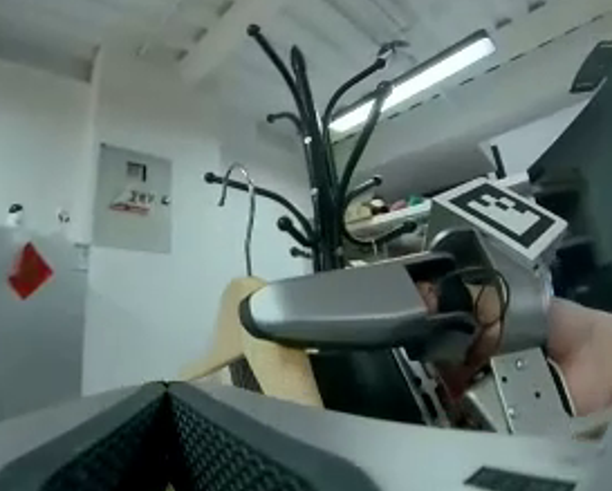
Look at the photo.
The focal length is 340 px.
closest to cam between point 153,50 and point 34,28?
Answer:
point 34,28
From the camera, how far is point 193,28?
Answer:
1.82 m
I'd like the distance from the camera to point 187,393.
Answer:
0.10 m
Pick the nearer of point 348,5 and point 43,178.
Answer:
point 43,178
Now find how far point 142,158 is from point 34,28.
Answer:
1.11 m
Taking 1.1 m as the threshold, is point 142,158 beyond it from the camera?
Answer:
yep
Let me check the distance from point 348,5 to point 43,178.
Answer:
2.10 m
For the log: distance between point 187,393 and point 193,28?
Answer:
2.32 m
